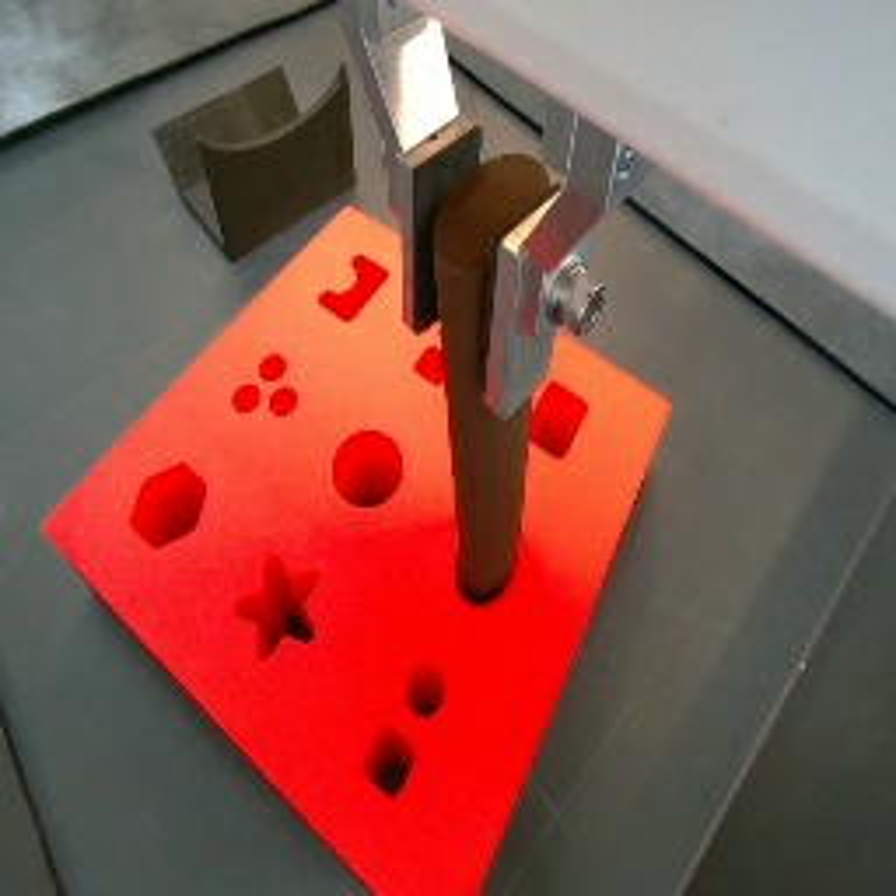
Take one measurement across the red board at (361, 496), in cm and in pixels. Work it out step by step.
Actual size ~ 22.5 cm
Edge pixels: (208, 352), (560, 683)
Size in the image = sqrt((560 - 208)**2 + (683 - 352)**2) = 483 px
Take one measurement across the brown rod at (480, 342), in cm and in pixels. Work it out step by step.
Actual size ~ 14.5 cm
Edge pixels: (461, 585), (495, 159)
Size in the image = sqrt((495 - 461)**2 + (585 - 159)**2) = 427 px
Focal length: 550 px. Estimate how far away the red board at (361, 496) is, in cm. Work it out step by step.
Depth = focal length * actual size / size in the image = 550 * 22.5 / 483 = 25.6 cm
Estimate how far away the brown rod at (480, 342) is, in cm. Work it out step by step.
Depth = focal length * actual size / size in the image = 550 * 14.5 / 427 = 18.7 cm
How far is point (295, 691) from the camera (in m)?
0.224
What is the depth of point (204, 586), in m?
0.244
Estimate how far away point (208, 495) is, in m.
0.265
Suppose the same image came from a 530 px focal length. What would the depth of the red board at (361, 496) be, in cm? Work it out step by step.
Depth = focal length * actual size / size in the image = 530 * 22.5 / 483 = 24.7 cm
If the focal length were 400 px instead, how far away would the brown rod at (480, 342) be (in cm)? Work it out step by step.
Depth = focal length * actual size / size in the image = 400 * 14.5 / 427 = 13.6 cm
